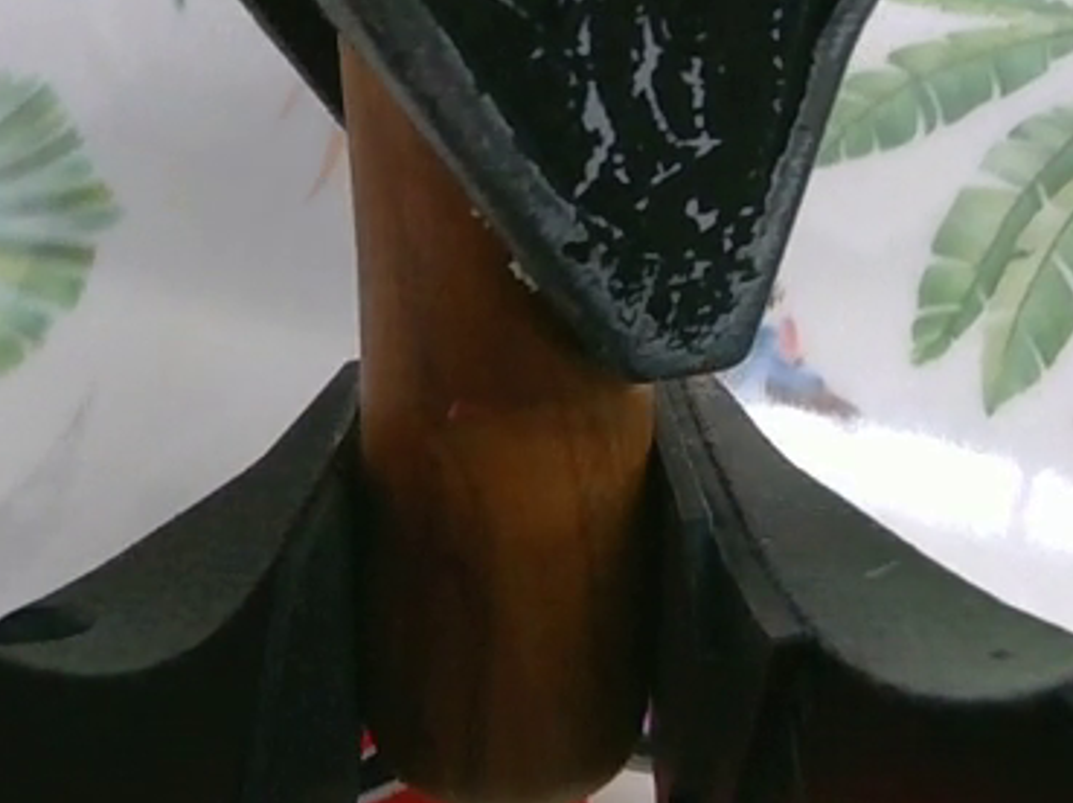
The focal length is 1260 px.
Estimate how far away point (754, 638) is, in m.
0.083
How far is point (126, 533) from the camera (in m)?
0.200
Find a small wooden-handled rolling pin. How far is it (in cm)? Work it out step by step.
Pixel: (501, 426)
Edges: (363, 432), (650, 424)
Size in the image = √((650 - 363)² + (432 - 424)²) = 287 px
Actual size ≈ 2.5 cm
Depth = focal length × actual size / size in the image = 1260 × 2.5 / 287 = 11.0 cm
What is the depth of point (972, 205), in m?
0.226
